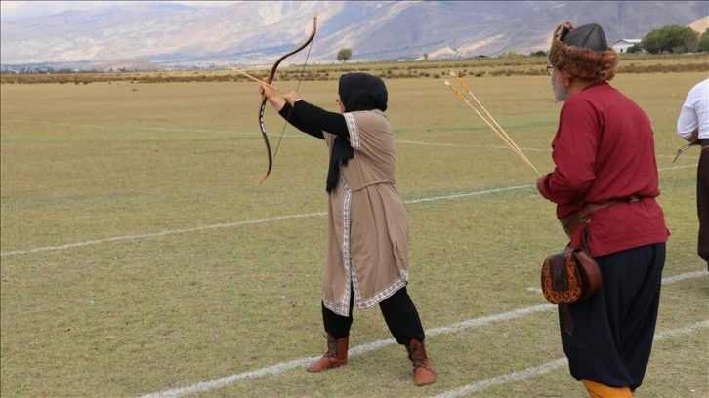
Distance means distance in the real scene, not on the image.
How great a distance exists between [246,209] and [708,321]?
7082 mm

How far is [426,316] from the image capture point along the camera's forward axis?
7.03 meters

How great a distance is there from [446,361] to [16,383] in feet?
9.42

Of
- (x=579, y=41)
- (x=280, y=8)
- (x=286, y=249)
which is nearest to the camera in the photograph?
(x=579, y=41)

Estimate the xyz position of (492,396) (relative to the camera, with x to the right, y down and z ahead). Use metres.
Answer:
(0.82, 1.18, 5.30)

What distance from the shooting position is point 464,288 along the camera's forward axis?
7797 mm

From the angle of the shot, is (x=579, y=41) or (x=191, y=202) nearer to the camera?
(x=579, y=41)

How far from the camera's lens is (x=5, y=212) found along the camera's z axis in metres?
12.8

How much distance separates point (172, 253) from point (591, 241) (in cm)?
642

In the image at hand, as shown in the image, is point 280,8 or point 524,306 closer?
point 524,306

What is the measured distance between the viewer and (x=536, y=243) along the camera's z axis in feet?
31.4

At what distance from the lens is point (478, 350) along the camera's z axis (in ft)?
20.1

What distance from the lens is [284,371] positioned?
5.90 metres

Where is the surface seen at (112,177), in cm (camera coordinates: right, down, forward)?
(-443, -40, 1631)

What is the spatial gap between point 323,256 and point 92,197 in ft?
19.5

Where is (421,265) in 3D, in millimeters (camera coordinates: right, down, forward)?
(654, 654, 8703)

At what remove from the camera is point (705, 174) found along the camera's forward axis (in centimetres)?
728

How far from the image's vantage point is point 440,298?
24.7 ft

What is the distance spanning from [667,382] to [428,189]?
27.6ft

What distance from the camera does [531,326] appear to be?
6637mm

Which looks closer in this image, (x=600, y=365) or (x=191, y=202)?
(x=600, y=365)

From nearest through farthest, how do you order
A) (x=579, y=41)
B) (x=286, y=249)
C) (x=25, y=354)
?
(x=579, y=41)
(x=25, y=354)
(x=286, y=249)

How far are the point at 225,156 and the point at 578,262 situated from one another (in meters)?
15.6
